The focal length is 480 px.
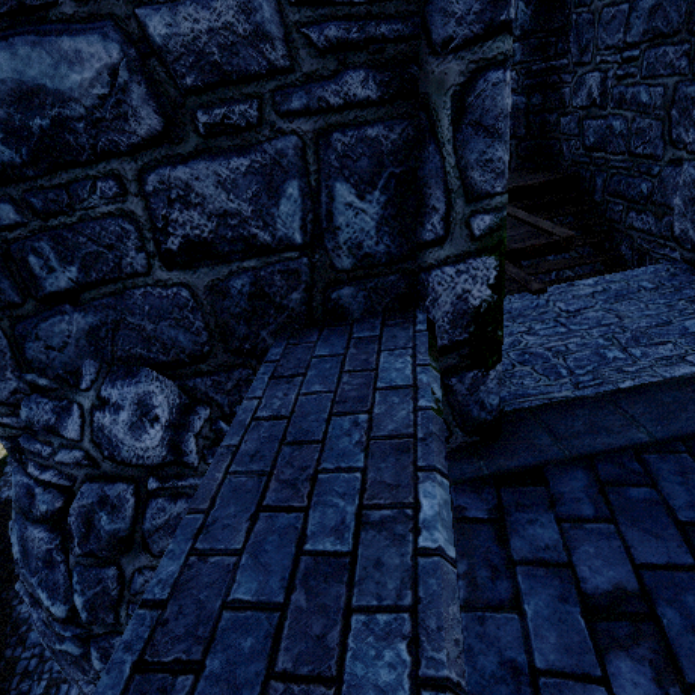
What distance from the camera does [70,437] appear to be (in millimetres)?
2826

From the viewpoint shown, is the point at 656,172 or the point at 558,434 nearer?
the point at 558,434

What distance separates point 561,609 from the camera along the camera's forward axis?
2.26 m

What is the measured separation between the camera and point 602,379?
3.77 metres

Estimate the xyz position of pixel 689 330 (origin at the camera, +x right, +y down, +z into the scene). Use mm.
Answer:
(2786, -107, 4223)

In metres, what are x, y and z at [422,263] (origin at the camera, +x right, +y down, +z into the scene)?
(0.42, -0.47, 2.89)

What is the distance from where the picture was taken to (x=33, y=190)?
246 cm

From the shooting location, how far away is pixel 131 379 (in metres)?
2.92

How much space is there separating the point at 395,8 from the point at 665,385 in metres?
3.03

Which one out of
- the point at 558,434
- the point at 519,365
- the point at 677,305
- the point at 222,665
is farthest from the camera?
the point at 677,305

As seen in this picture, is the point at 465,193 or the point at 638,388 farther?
the point at 638,388

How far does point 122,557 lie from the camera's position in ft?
9.74

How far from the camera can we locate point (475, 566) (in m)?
2.54

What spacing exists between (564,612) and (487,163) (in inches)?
87.2

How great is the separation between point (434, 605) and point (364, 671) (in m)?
0.26

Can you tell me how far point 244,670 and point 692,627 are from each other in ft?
6.73

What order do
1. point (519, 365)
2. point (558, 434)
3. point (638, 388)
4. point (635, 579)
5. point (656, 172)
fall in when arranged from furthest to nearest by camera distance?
point (656, 172) → point (519, 365) → point (638, 388) → point (558, 434) → point (635, 579)

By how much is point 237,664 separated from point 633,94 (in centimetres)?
955

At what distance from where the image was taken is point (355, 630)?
1247 millimetres

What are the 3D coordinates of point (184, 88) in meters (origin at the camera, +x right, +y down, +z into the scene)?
(-0.80, -1.24, 2.40)

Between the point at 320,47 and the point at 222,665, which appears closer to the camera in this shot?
the point at 222,665

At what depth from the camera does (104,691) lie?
1.16 metres

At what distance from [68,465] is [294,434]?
1753 millimetres
